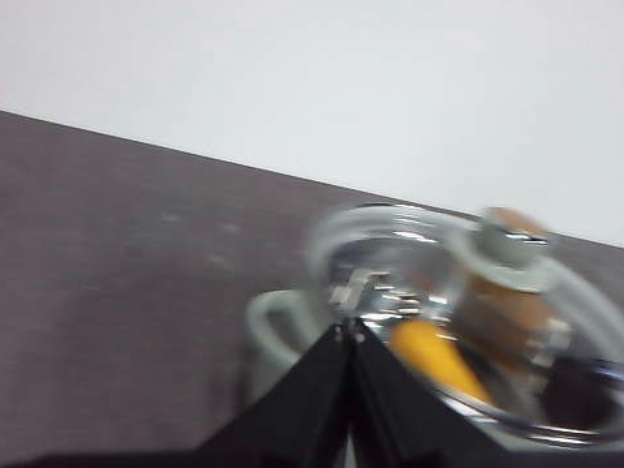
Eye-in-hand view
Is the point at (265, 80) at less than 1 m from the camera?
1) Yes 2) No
1) Yes
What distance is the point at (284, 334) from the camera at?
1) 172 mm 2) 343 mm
2) 343 mm
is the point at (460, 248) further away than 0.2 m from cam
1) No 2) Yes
2) Yes
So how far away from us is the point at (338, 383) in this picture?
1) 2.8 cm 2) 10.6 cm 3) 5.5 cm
2) 10.6 cm
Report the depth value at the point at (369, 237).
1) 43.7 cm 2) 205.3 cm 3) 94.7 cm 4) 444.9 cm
1) 43.7 cm
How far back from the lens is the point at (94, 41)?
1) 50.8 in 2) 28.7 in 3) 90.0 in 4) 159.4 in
2) 28.7 in
